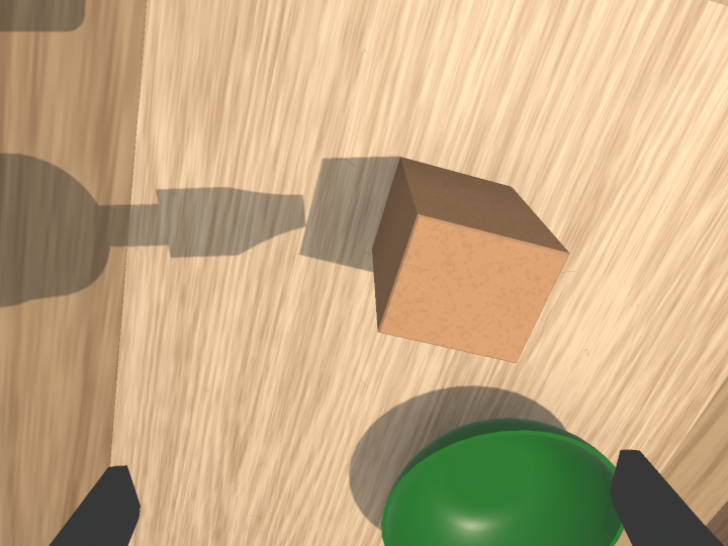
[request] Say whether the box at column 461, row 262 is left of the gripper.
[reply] No.
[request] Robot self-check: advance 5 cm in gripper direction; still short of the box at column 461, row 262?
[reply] Yes.
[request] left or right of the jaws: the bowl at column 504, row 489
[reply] From what I can see, right.
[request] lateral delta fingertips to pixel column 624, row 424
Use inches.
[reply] Maybe 6.7 in to the right.
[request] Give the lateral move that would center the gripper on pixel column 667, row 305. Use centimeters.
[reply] Something like 17.5 cm to the right.
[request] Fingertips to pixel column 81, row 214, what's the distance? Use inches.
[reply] Around 9.2 in to pixel column 81, row 214.
